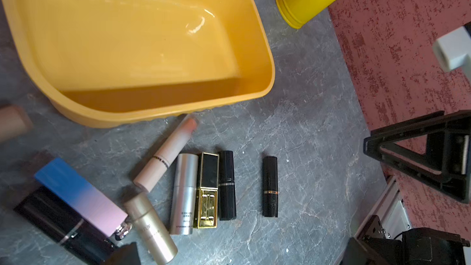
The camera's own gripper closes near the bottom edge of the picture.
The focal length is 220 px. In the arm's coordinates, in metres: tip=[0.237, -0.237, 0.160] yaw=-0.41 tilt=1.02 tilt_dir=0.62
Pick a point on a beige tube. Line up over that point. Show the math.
Beige tube: pixel (150, 227)
Going straight down, the gripper lands at: (146, 235)
Error right in the picture ≈ 0.002 m
Error up in the picture ≈ 0.005 m
Picture right, in the arm's axes = (cos(yaw), sin(yaw)) = (cos(-0.41), sin(-0.41)) = (0.917, -0.399)
Picture up, in the arm's axes = (-sin(yaw), cos(yaw)) = (0.399, 0.917)
Move = error right · picture right + error up · picture up = 0.002 · (0.917, -0.399) + 0.005 · (0.399, 0.917) = (0.004, 0.004) m
Target = tip + move = (0.237, -0.237) + (0.004, 0.004) = (0.241, -0.233) m
Length of the move = √(0.004² + 0.004²) = 0.006 m
Lined up before the move (within 0.02 m)? 0.006 < 0.02, so yes
